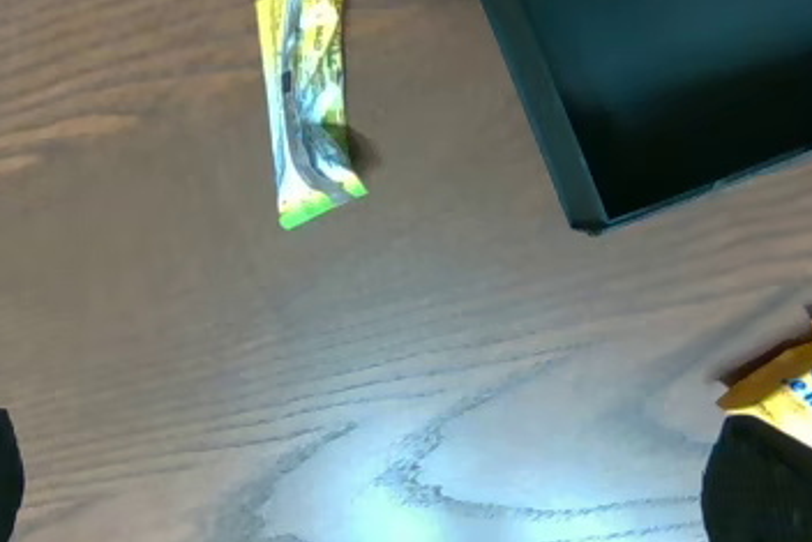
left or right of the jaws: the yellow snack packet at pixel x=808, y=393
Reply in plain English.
Right, judging by the image.
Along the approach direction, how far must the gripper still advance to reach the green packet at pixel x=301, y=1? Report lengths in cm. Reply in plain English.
Roughly 28.1 centimetres ahead of the tips.
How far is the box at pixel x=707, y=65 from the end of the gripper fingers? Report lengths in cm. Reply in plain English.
approx 31.3 centimetres
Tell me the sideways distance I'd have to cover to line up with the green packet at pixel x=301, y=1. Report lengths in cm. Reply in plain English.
Close to 2.6 centimetres left.
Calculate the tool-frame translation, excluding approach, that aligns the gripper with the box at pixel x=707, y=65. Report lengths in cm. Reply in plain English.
In gripper coordinates, pointing the fingers straight at the box at pixel x=707, y=65 calls for a shift of 16.3 centimetres right and 3.1 centimetres down.
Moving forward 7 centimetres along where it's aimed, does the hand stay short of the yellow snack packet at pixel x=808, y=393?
Yep
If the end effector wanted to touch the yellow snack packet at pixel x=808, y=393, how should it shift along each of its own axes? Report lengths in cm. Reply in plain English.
You'd move 19.1 centimetres right, 14.5 centimetres down and 17.3 centimetres forward.
